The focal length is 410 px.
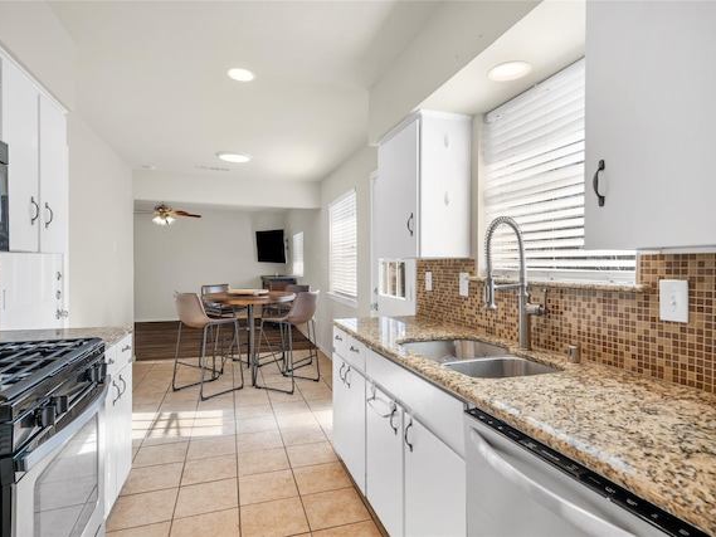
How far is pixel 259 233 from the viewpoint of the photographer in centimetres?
905

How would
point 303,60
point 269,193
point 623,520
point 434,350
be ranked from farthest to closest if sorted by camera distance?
point 269,193, point 303,60, point 434,350, point 623,520

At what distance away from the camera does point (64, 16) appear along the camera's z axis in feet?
6.81

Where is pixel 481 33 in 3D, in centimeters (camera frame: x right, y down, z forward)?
(48, -92, 157)

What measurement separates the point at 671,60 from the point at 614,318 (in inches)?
33.1

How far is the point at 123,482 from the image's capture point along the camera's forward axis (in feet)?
7.40

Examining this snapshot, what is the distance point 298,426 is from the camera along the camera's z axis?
3197 millimetres

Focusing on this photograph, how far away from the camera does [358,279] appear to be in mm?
4511

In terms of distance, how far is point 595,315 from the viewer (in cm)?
147

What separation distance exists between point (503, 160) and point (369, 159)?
2.18 metres

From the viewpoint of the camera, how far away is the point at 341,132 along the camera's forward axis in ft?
12.6

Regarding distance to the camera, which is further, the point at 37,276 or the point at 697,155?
the point at 37,276

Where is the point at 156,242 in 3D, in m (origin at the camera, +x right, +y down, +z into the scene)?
(-4.23, -0.56, 8.75)

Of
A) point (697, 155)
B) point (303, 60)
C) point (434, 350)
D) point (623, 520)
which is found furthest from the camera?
point (303, 60)

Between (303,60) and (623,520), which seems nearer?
(623,520)

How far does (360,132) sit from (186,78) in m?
1.57

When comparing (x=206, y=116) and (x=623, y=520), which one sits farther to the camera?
(x=206, y=116)

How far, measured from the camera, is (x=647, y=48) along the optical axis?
37.2 inches

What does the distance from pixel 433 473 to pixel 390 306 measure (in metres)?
2.15

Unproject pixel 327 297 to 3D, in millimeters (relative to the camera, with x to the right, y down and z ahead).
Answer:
(-414, 402, 5713)

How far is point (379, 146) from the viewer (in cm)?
270

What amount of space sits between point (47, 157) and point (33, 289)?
2.81ft

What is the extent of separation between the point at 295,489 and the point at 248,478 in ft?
1.07
